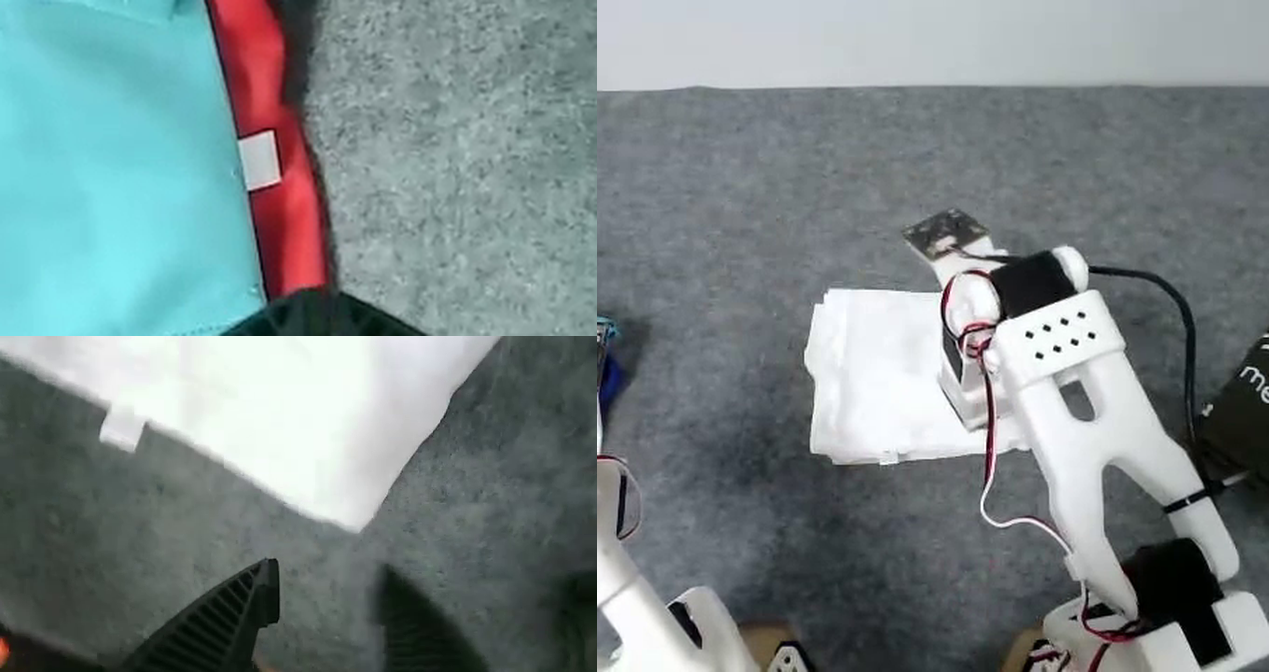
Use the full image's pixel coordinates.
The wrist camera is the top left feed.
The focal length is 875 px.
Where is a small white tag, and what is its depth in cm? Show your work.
Pixel: (257, 159)
Endpoints: (255, 134), (265, 188)
Size in pixels = √((265 − 255)² + (188 − 134)²) = 55 px
Actual size ≈ 1.4 cm
Distance from the camera = focal length × actual size ÷ size in pixels = 875 × 1.4 ÷ 55 = 22.3 cm
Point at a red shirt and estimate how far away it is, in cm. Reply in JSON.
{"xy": [257, 41], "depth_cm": 20.6}
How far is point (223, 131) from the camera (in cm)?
20.3
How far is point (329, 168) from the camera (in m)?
0.228
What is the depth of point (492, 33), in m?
0.216
